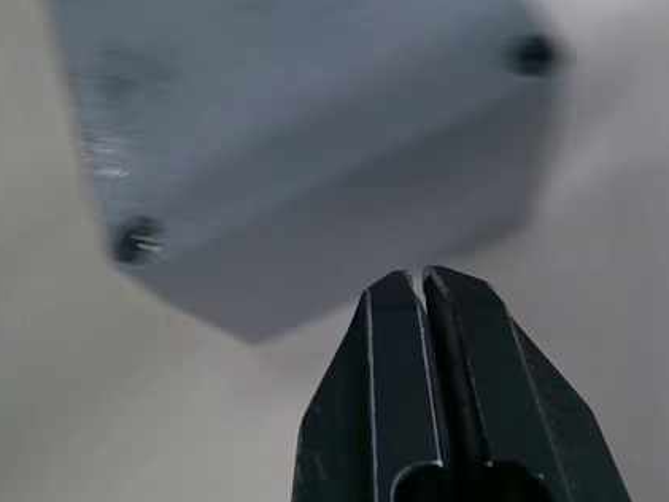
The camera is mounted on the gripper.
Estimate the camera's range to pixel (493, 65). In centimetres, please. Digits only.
10.0
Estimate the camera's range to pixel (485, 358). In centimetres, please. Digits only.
6.8
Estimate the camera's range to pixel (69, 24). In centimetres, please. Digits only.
12.0
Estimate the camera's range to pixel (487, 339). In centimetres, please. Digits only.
7.0
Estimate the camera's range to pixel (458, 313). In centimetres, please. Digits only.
7.5
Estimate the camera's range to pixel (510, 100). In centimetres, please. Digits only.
10.3
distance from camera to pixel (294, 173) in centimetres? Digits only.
10.2
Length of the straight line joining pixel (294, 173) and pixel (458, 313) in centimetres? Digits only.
4.0
